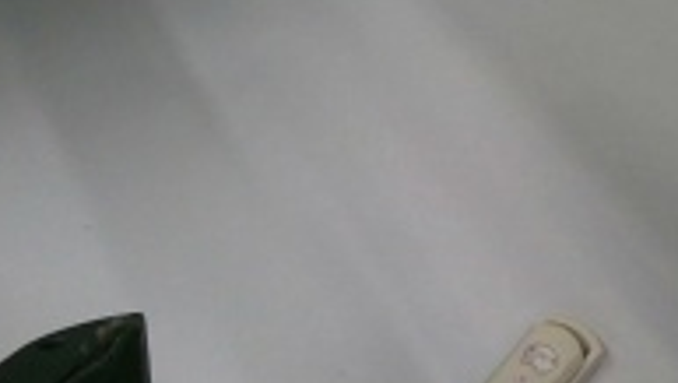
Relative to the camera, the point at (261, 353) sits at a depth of 177 millimetres.
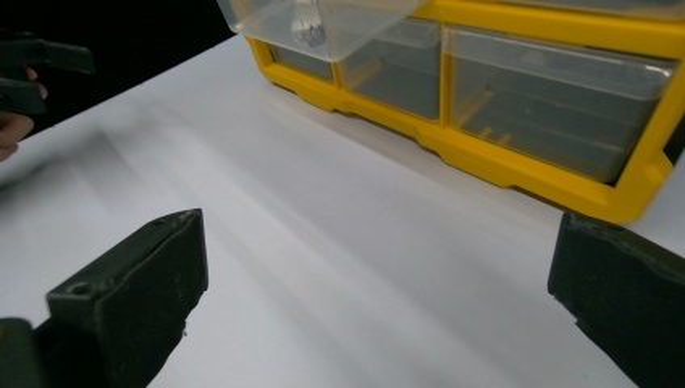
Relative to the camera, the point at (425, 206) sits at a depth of 257 millimetres.
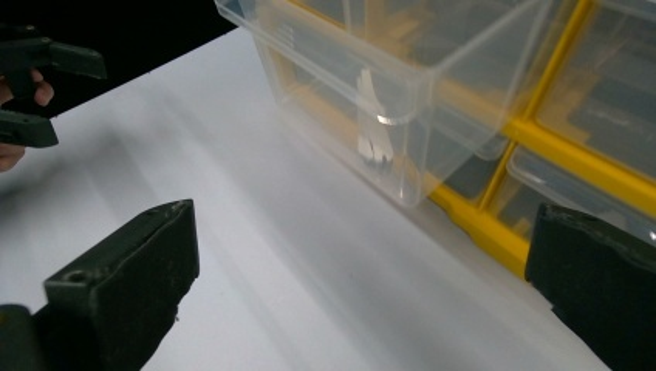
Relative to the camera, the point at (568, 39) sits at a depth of 151 millimetres.
